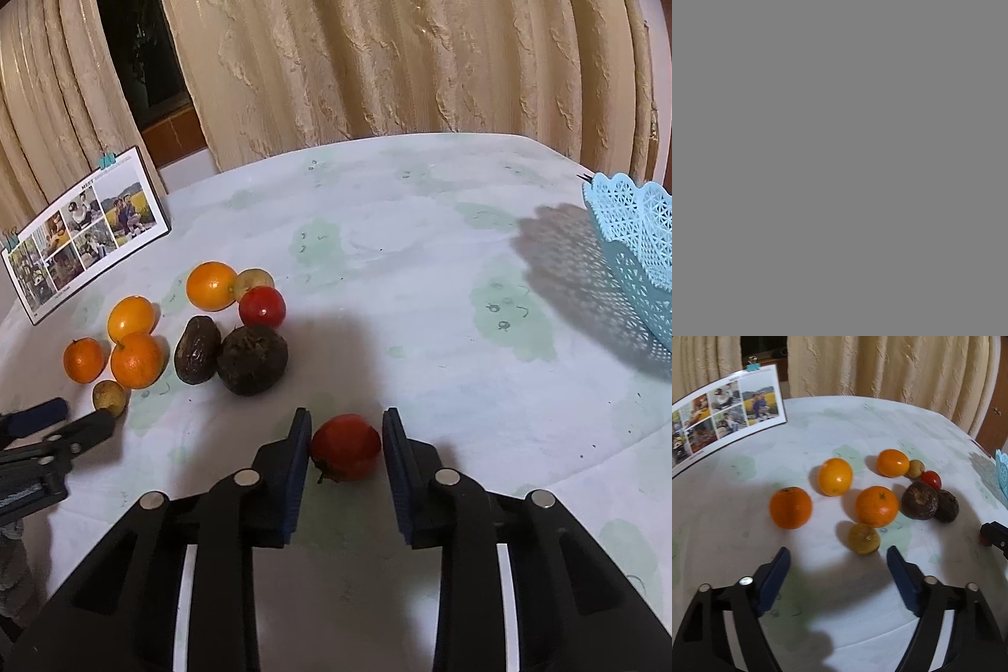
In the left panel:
The spot at pixel (149,342) and the round table at (426,248) are 20 cm apart.
The round table at (426,248) sits 22 cm from the camera.
Along the camera's viewing axis, the spot at pixel (250,175) is 42 cm out.
When the spot at pixel (407,462) and the spot at pixel (149,342) are compared by camera distance, the farther is the spot at pixel (149,342).
From the lens, the spot at pixel (308,183) is about 37 cm away.
